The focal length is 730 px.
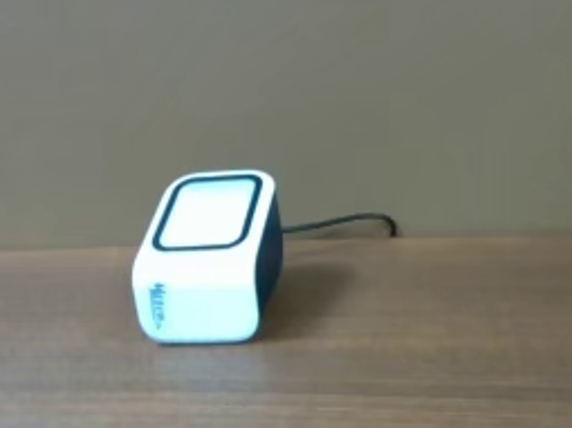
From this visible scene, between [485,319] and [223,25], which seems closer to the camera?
[485,319]

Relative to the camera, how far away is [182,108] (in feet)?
2.12

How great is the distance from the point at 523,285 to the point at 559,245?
75mm

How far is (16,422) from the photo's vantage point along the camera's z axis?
47.1 centimetres

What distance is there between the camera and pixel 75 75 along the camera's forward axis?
66.1cm

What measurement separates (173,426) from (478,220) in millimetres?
315

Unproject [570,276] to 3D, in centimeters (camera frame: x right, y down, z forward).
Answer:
(21.4, 4.7, 52.1)

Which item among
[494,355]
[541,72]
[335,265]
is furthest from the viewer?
[335,265]

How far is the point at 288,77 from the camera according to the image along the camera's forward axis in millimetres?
608

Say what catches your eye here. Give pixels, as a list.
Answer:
- dark cable (342, 220)

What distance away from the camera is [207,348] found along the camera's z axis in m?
0.52

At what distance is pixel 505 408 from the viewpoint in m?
0.40

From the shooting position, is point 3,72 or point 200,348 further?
point 3,72

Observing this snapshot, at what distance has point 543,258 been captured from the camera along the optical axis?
554mm

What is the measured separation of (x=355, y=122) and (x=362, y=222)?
92 mm

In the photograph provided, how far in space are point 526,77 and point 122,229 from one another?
1.292 feet

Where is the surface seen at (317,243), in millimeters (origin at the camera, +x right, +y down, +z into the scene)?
(30, 27, 654)

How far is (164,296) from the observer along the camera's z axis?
1.689 feet
